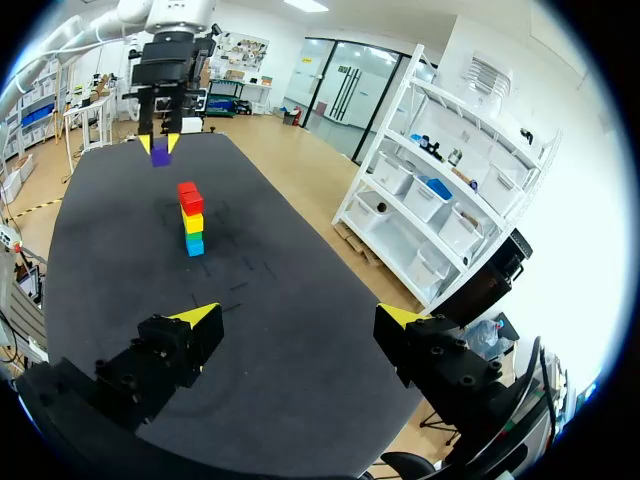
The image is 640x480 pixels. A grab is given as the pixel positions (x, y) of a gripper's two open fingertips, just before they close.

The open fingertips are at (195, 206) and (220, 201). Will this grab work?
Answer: No

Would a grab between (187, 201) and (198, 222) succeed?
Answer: No

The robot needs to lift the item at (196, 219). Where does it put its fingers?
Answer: [[176, 210], [203, 205]]

